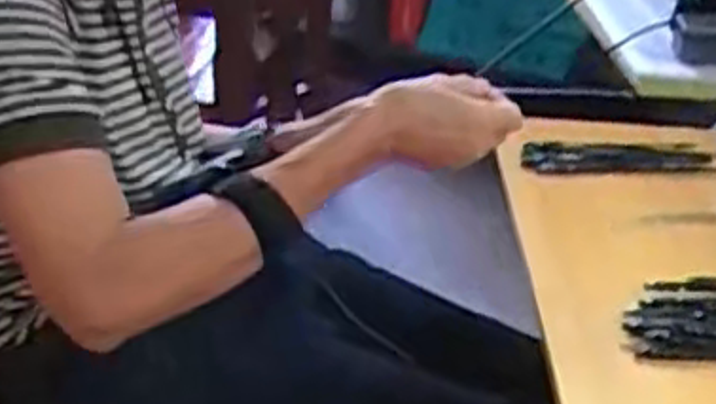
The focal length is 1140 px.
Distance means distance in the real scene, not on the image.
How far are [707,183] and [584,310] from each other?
0.434m

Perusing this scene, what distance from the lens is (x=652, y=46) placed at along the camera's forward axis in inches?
79.29

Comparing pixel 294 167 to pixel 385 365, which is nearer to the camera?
pixel 294 167

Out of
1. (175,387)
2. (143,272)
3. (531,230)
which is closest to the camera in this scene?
(143,272)

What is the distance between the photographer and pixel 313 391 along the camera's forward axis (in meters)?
1.198

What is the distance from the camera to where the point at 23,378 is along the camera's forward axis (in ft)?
3.703

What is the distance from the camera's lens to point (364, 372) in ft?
3.953

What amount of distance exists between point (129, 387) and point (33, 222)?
0.799 feet

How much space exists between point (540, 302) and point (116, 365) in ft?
1.530

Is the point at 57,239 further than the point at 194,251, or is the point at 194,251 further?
the point at 57,239

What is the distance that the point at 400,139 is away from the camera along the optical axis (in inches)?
40.54

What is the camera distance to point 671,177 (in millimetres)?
1302

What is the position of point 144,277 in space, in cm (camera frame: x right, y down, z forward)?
(-14.9, 5.4, 82.4)

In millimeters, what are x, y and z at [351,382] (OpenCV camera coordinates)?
(-7, 190, 1205)

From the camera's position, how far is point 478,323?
4.775 feet

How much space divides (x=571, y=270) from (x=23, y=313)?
49.7 cm

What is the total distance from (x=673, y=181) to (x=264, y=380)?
51.5 centimetres

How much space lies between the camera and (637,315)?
0.867 metres

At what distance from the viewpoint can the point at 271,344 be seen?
3.910 ft

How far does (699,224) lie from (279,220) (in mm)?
432

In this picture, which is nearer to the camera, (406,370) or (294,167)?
(294,167)

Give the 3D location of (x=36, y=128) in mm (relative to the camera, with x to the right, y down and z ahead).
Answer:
(-262, -60, 981)

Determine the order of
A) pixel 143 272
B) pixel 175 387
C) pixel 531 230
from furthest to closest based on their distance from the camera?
pixel 175 387 > pixel 531 230 > pixel 143 272
